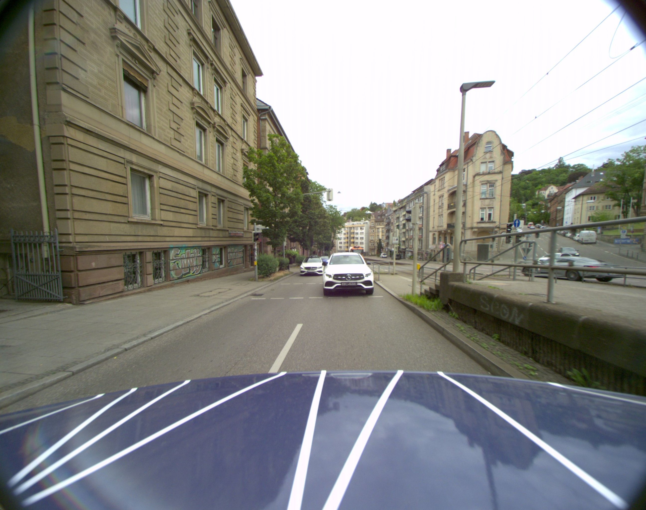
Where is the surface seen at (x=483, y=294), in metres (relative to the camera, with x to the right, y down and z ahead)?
(2.88, 0.67, 4.12)

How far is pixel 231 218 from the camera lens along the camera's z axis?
1546cm

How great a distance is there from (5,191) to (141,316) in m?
5.23

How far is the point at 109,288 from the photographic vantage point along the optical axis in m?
7.28

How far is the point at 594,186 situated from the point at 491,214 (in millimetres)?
53237

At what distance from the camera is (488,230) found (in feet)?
117

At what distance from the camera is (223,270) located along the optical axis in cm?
1457

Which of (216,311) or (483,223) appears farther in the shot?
(483,223)

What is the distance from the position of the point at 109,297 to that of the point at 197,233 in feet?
17.0

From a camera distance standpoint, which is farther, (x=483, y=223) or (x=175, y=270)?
(x=483, y=223)

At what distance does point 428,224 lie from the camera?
55.9 metres

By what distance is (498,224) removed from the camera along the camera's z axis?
3434 centimetres

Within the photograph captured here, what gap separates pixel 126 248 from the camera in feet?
25.7

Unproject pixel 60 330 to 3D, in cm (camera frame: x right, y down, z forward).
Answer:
(-579, 160, 499)

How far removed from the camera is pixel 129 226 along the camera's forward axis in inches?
317

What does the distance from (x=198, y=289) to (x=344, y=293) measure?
6614 mm

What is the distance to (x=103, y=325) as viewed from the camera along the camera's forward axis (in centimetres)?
534

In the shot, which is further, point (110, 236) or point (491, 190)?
point (491, 190)

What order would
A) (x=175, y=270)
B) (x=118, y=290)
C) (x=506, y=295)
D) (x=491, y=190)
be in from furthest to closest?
(x=491, y=190), (x=175, y=270), (x=118, y=290), (x=506, y=295)

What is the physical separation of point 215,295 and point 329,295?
4664 mm

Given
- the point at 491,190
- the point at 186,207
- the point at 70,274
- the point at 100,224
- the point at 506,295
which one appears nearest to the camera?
the point at 506,295

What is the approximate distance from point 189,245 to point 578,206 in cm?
10337

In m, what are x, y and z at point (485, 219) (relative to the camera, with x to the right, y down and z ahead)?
(24.91, -5.87, 34.97)
